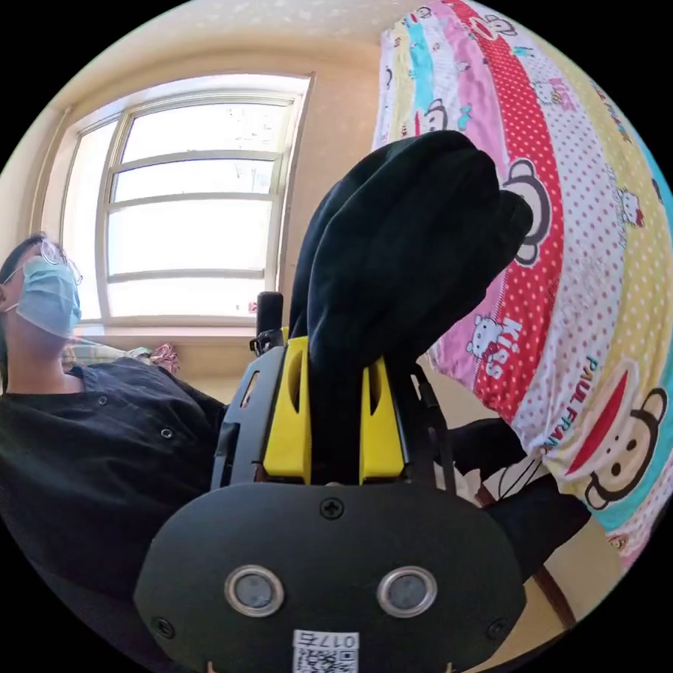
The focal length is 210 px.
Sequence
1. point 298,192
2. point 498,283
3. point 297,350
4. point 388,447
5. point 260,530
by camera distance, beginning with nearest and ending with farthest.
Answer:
1. point 260,530
2. point 388,447
3. point 297,350
4. point 498,283
5. point 298,192

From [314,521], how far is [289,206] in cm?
120.8

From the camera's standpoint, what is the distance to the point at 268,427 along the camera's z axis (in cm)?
7.0

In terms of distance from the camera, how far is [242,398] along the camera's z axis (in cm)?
7.9

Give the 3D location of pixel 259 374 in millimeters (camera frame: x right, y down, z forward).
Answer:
(-35, 17, 90)

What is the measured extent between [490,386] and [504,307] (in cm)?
14.5

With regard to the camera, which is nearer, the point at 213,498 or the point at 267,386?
the point at 213,498

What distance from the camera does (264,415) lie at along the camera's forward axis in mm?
73

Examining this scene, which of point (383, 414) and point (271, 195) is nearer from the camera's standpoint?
point (383, 414)

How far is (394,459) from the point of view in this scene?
0.061 meters

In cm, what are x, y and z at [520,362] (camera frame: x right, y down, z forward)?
(28.5, 3.6, 25.0)

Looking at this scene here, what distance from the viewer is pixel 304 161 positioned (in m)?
0.878

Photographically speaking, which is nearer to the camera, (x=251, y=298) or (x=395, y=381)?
(x=395, y=381)

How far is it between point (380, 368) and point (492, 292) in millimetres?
328

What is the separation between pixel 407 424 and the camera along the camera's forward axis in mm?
71

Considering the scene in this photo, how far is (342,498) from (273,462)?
0.027m

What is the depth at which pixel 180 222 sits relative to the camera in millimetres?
965

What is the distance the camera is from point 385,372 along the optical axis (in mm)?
92

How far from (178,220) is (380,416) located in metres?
1.515

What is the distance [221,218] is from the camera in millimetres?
1048

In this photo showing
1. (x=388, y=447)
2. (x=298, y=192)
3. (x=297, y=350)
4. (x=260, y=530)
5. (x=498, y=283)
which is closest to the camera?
(x=260, y=530)

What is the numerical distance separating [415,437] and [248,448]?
5.9 centimetres

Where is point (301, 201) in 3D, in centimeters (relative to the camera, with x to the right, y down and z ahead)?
(-17.8, -71.0, 97.3)
